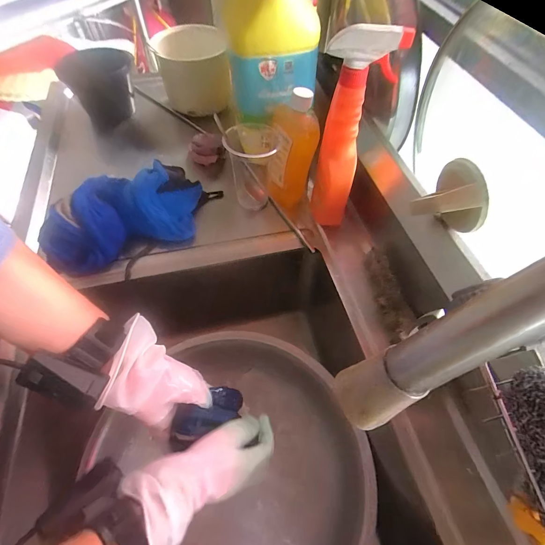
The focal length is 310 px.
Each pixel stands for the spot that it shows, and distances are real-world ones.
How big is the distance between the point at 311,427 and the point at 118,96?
2.557 feet

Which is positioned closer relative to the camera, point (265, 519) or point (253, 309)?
point (265, 519)

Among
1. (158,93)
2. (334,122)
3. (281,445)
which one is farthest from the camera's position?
(158,93)

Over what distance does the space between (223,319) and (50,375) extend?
39.7cm

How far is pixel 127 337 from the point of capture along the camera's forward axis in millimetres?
336

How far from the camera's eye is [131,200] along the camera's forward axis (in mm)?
467

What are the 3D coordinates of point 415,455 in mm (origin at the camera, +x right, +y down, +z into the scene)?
(163, 209, 351)

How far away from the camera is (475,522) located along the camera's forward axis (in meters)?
0.383

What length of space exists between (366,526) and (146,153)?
801 millimetres

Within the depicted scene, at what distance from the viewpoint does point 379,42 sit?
1.081 ft

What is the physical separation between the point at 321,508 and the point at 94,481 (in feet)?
1.062

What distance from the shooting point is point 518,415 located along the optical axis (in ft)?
0.676

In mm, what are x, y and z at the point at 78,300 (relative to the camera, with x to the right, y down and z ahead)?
(-202, 30, 320)

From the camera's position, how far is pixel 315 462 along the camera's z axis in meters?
0.487

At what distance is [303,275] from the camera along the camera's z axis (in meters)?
0.565

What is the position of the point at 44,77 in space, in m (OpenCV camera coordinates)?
(-0.948, -0.808, 1.275)

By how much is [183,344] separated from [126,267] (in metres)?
0.162

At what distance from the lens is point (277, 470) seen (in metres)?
0.497

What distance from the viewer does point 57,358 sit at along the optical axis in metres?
0.288

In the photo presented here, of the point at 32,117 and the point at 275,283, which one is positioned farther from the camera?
the point at 32,117

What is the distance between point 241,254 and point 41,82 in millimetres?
1421

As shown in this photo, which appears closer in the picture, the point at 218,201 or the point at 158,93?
the point at 218,201

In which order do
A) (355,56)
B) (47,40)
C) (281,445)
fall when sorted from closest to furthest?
(355,56), (281,445), (47,40)
